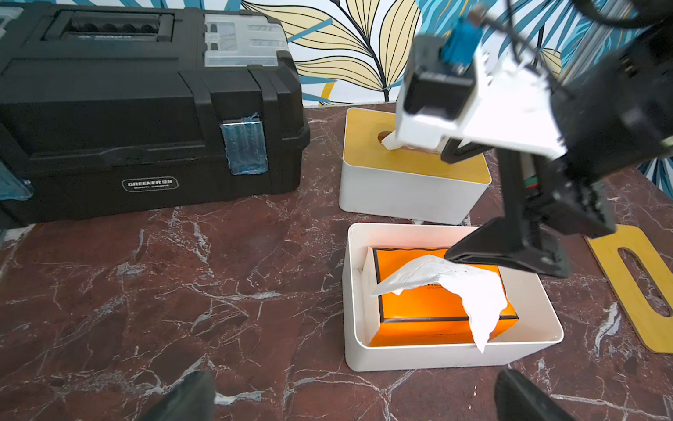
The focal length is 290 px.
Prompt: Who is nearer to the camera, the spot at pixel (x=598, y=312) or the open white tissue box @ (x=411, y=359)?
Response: The open white tissue box @ (x=411, y=359).

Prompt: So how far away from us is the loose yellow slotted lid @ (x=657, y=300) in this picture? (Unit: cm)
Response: 42.0 centimeters.

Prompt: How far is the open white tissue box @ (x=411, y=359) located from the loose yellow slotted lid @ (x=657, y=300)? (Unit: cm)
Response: 42.8 centimeters.

